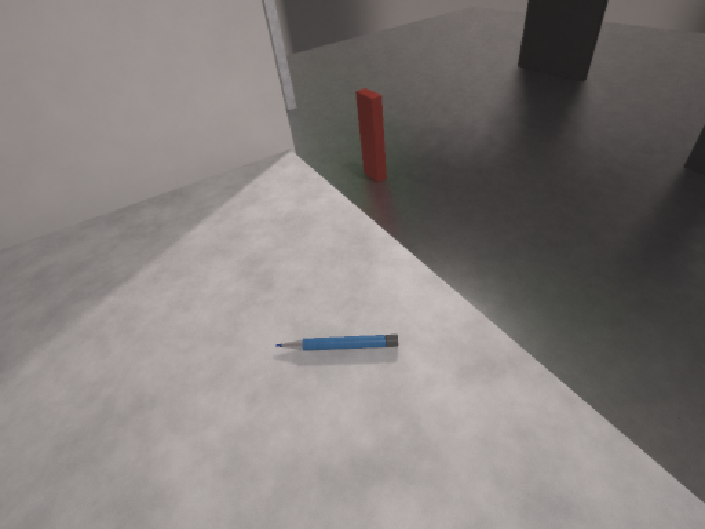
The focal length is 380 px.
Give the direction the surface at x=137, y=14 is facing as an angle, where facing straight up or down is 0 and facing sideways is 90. 90°
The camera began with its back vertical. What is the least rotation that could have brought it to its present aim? 42°
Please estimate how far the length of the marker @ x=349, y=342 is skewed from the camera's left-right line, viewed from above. 2°
